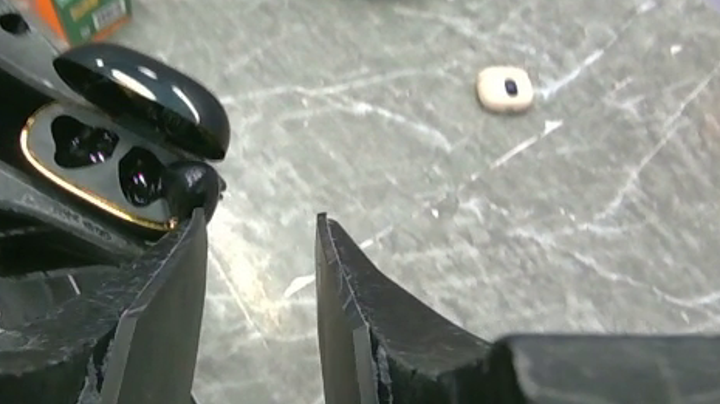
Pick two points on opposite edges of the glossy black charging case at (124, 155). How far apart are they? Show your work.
Actual size ~ 4.2 cm
Edge pixels: (100, 209), (166, 65)
Size in the image = sqrt((166 - 100)**2 + (209 - 65)**2) = 158 px
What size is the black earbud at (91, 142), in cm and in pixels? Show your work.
Actual size ~ 1.7 cm
Edge pixels: (54, 142), (118, 142)
Size in the image = 118 - 54 = 64 px
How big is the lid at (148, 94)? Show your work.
Actual size ~ 4.8 cm
Edge pixels: (64, 54), (230, 134)
Size in the image = sqrt((230 - 64)**2 + (134 - 54)**2) = 184 px
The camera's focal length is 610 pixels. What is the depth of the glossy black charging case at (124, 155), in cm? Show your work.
Distance = focal length * actual size / size in the image = 610 * 4.2 / 158 = 16.2 cm
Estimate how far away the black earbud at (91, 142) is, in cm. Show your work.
Distance = focal length * actual size / size in the image = 610 * 1.7 / 64 = 16.2 cm
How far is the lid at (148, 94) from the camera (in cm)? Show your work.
Distance = focal length * actual size / size in the image = 610 * 4.8 / 184 = 15.9 cm
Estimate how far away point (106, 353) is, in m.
0.07
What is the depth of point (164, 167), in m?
0.17
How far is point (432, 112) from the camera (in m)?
0.59
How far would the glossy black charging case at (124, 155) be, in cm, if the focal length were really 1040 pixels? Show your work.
Distance = focal length * actual size / size in the image = 1040 * 4.2 / 158 = 27.6 cm
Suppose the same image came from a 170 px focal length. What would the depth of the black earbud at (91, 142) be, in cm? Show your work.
Distance = focal length * actual size / size in the image = 170 * 1.7 / 64 = 4.5 cm
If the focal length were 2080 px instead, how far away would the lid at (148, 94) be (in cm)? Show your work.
Distance = focal length * actual size / size in the image = 2080 * 4.8 / 184 = 54.3 cm
